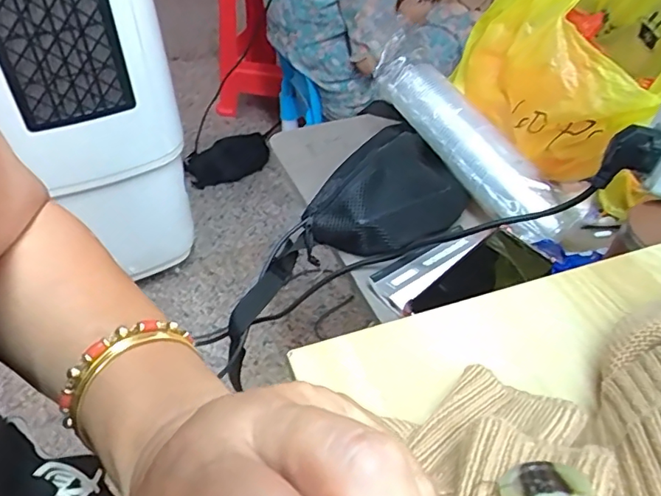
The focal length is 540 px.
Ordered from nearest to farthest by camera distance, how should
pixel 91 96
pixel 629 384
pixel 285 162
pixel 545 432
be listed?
pixel 545 432 < pixel 629 384 < pixel 285 162 < pixel 91 96

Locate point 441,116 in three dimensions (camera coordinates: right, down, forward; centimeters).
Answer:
(13.6, -16.0, 66.6)

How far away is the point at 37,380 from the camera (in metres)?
0.244

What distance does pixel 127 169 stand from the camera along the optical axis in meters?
1.034

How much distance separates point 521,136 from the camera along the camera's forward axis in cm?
60.3

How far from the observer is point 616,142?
43.0cm

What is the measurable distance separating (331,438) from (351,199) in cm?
46.8

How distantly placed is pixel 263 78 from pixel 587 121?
1398 mm

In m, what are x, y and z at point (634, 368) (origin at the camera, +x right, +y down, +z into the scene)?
(0.134, 0.053, 0.240)

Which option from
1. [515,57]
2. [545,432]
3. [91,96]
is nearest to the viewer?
[545,432]

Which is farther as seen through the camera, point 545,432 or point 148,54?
point 148,54

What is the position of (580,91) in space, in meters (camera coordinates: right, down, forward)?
(0.260, -0.162, 0.566)

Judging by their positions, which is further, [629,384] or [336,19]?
[336,19]

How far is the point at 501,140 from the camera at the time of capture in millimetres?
619

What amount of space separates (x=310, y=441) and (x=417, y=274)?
44.6 centimetres

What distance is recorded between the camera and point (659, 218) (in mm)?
442

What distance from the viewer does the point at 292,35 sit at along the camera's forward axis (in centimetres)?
121.4

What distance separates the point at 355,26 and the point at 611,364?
102.0 centimetres

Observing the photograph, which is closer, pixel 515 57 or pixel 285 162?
pixel 515 57

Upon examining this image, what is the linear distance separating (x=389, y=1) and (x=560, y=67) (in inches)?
24.56

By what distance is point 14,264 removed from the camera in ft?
0.863

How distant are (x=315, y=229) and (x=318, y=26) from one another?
716mm

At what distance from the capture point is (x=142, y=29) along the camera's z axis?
91.0 centimetres
